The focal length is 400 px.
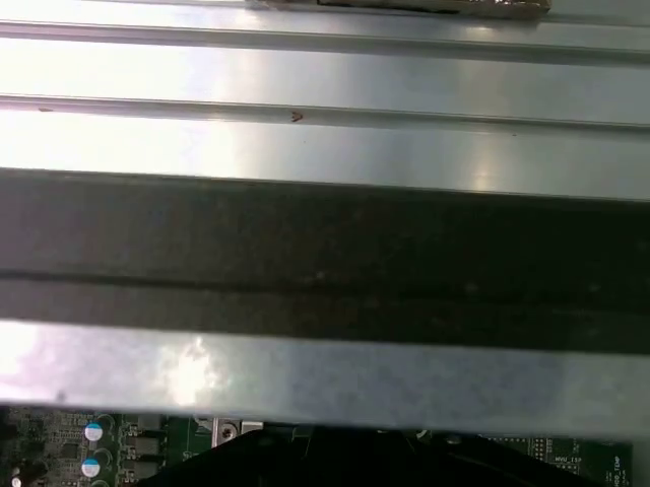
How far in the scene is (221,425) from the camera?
174 millimetres

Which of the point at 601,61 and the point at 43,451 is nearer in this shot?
the point at 43,451

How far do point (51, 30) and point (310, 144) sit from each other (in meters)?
0.151

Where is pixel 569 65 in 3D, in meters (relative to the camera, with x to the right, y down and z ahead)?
(0.130, -0.097, 0.210)

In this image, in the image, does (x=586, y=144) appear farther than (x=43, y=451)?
Yes

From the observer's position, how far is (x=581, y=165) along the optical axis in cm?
21.0

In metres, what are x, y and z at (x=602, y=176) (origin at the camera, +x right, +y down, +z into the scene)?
(0.147, -0.038, 0.209)

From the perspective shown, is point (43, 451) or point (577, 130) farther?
point (577, 130)

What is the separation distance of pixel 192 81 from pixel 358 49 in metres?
0.089

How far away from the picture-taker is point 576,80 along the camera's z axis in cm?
21.0

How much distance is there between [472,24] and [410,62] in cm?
3.9

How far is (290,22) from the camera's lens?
213mm

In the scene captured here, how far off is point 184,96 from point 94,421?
0.161m

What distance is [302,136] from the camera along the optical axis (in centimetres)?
21.3

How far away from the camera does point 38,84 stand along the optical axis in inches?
8.31

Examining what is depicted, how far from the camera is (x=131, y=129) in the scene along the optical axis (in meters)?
0.213

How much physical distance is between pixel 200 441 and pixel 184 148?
0.473 ft

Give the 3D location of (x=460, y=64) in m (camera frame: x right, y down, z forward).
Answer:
(0.073, -0.097, 0.211)

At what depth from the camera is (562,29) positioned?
211mm

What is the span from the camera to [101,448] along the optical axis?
0.176 metres

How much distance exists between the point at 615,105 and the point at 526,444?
177 mm
